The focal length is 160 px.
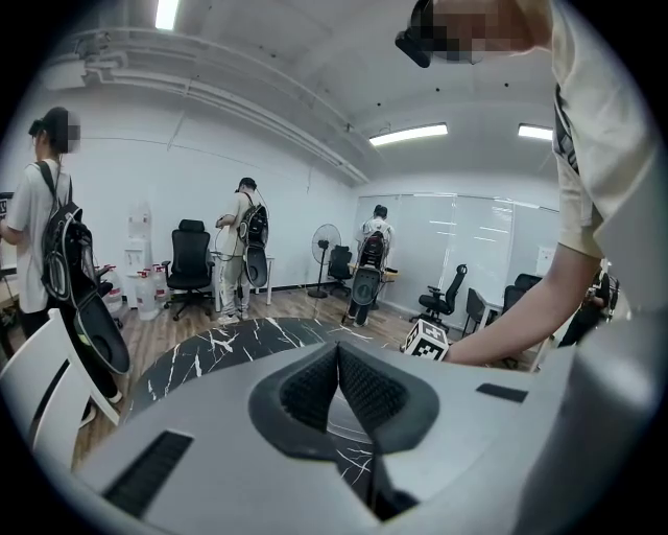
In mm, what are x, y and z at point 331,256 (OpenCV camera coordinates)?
(-61, -237, 3649)

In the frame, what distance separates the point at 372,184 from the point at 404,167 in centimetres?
83.3

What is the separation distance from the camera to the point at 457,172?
2235 mm

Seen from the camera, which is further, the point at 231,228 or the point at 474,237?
the point at 474,237

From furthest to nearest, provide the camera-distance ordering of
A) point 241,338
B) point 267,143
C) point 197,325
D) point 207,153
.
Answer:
point 267,143 → point 207,153 → point 197,325 → point 241,338

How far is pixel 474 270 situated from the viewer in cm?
217.1

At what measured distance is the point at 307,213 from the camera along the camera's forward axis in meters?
3.047

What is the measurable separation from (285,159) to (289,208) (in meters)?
0.905

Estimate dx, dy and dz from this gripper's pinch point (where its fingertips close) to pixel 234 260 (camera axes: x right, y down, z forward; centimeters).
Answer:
(-103.0, -11.5, 135.1)

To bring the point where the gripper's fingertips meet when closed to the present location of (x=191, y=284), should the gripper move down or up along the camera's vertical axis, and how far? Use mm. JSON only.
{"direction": "down", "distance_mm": 148}

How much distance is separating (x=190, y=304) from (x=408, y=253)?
3706mm

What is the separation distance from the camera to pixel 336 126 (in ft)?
7.782

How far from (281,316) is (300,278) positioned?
1.330m

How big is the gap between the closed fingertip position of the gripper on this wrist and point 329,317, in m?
2.260

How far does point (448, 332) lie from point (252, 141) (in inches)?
174.31

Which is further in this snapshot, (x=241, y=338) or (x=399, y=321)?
(x=399, y=321)

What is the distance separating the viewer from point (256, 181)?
2195 mm

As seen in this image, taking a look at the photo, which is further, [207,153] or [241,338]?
[207,153]

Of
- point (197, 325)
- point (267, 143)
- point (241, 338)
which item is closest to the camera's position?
point (241, 338)

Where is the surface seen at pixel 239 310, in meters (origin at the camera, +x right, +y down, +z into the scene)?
(-1.148, 0.538, 1.715)

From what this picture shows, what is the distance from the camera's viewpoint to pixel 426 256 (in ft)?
8.922

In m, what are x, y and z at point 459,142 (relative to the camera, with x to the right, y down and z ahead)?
(2.443, -2.415, 2.091)

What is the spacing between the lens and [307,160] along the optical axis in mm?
2760

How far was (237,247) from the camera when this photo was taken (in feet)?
4.732

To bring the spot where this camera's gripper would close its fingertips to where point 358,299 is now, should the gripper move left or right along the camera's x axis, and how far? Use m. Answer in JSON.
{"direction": "right", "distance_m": 0.305}

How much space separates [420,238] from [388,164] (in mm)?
1861

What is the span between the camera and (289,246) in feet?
9.645
